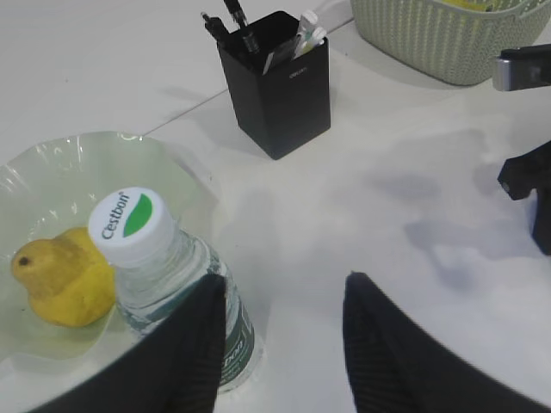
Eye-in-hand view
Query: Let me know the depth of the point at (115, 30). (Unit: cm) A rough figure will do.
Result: 64 cm
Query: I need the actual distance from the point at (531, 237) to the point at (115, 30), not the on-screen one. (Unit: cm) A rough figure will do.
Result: 60 cm
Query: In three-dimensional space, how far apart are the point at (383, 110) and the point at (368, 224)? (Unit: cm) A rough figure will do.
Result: 15 cm
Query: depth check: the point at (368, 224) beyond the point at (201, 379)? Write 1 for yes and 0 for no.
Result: 1
